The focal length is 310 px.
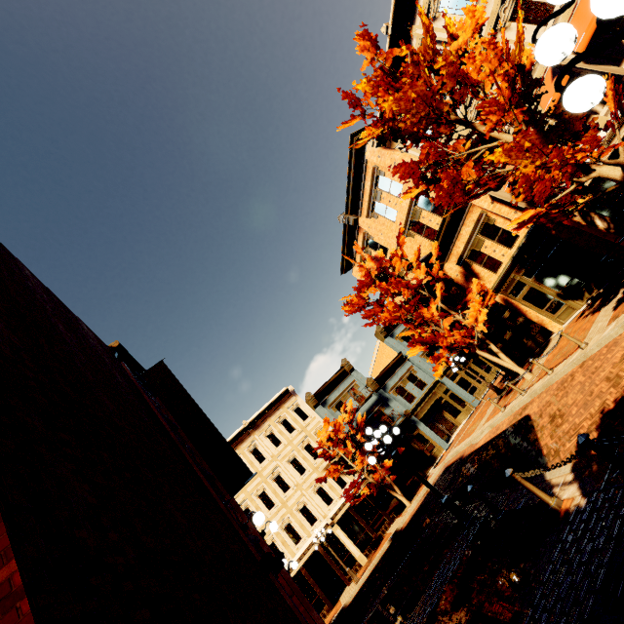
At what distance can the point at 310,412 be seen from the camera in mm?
28422

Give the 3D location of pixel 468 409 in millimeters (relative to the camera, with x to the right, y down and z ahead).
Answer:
(13840, 8666, 27594)

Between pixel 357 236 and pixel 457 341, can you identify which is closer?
pixel 457 341

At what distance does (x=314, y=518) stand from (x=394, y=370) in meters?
14.4

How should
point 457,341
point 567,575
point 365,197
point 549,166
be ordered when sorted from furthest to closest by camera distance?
1. point 365,197
2. point 457,341
3. point 549,166
4. point 567,575

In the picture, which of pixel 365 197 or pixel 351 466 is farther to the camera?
pixel 351 466

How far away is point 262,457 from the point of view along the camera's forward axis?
26.2m

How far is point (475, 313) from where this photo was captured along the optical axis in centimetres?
1538

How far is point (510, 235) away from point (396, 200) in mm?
6889

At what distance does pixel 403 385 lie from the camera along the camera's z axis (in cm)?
2923

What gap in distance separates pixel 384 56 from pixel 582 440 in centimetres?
1022

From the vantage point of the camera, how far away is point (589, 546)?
4156mm

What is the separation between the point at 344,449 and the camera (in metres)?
24.7

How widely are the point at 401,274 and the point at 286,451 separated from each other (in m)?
17.3

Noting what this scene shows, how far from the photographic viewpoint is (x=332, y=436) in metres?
24.9

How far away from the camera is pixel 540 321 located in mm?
17172

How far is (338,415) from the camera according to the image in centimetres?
2586

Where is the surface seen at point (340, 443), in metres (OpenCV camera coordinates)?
(2.45, 11.18, 26.59)

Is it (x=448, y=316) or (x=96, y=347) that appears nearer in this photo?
(x=96, y=347)

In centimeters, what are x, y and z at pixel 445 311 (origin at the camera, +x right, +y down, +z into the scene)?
(807, -3, 1892)

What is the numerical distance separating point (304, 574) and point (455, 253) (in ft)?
77.4

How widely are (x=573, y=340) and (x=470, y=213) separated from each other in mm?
8801

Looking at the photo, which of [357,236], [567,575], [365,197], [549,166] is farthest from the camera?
[357,236]
